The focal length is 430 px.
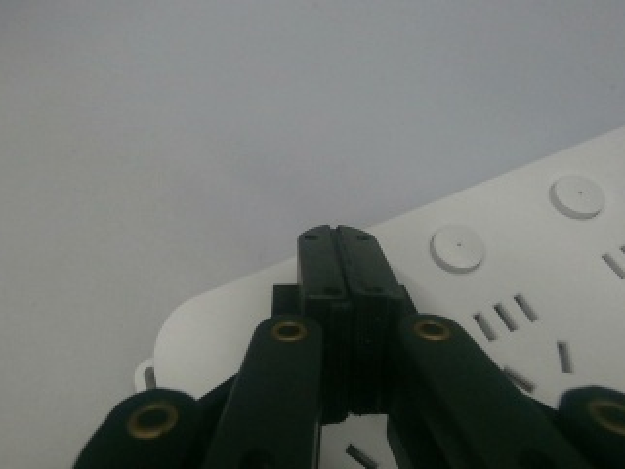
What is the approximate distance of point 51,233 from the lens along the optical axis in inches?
6.34

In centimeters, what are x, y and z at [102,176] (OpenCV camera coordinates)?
(-9.0, -2.5, 17.6)

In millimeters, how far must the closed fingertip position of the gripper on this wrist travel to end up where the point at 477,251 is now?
47

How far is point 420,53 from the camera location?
21.9cm

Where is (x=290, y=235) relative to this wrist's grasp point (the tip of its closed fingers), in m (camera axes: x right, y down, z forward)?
(-0.011, -0.006, 0.051)

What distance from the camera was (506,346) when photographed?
11.2 cm

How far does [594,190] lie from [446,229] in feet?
0.164

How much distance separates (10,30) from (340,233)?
243 millimetres

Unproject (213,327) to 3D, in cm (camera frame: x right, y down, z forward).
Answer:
(-2.4, 2.3, 10.2)

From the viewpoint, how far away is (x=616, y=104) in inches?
7.96

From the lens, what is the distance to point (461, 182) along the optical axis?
0.177 meters

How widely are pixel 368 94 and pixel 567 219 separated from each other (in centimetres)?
10.7

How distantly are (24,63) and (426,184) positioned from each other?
212 mm

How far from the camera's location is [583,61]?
8.58 inches

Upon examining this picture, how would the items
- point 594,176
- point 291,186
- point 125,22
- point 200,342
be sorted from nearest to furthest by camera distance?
1. point 200,342
2. point 594,176
3. point 291,186
4. point 125,22

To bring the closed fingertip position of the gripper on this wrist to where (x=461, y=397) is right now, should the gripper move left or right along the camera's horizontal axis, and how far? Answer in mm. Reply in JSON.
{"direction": "right", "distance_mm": 18}

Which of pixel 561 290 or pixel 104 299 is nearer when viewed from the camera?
pixel 561 290

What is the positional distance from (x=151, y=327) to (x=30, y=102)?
13.8cm

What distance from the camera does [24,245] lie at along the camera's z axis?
0.158m

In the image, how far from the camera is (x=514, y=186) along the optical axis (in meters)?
0.139

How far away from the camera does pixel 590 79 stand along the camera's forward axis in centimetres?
21.1

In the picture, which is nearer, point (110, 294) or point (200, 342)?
point (200, 342)

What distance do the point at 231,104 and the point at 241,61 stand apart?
0.102 feet

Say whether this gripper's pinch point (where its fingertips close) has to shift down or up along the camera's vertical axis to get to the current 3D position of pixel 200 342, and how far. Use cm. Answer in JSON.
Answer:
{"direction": "down", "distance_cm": 2.0}

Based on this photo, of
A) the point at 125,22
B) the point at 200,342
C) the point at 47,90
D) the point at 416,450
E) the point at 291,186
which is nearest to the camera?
the point at 416,450

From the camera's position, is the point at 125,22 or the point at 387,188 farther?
the point at 125,22

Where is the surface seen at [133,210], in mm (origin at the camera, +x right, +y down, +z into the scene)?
(-72, -10, 168)
